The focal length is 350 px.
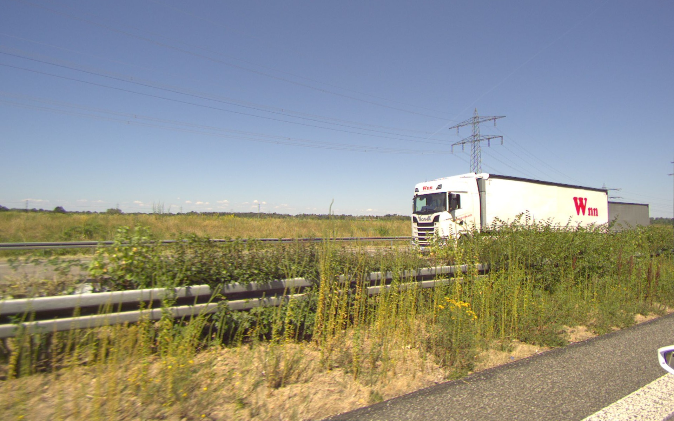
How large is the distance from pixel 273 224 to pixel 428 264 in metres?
23.5

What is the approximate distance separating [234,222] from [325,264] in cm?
2332

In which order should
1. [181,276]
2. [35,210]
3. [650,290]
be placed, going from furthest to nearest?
[35,210]
[650,290]
[181,276]

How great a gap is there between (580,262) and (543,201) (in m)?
16.4

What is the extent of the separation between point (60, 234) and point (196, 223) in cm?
760

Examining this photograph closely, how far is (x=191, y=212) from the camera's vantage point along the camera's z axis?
26.5m

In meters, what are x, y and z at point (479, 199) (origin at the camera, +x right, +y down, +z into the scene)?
(7.21, -0.66, 17.83)

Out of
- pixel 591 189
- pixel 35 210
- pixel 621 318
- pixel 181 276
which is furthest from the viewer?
pixel 591 189

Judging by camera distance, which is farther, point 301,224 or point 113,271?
point 301,224

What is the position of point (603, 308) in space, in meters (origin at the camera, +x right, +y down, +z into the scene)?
(3.96, 1.37, 5.18)

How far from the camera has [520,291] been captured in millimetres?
5111

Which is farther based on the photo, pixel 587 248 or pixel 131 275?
pixel 587 248

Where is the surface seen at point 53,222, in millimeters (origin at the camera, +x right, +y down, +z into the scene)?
(-17088, 523, 20643)

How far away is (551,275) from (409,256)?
289cm

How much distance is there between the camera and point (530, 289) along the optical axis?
536 cm

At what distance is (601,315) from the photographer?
4.89 meters

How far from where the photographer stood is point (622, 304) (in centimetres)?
531

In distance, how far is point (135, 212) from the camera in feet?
75.7

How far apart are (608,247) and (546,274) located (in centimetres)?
253

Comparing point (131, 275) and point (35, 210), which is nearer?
point (131, 275)

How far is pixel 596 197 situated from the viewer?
79.4 feet

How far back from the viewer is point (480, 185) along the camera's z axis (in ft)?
58.7

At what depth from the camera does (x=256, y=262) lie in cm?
394
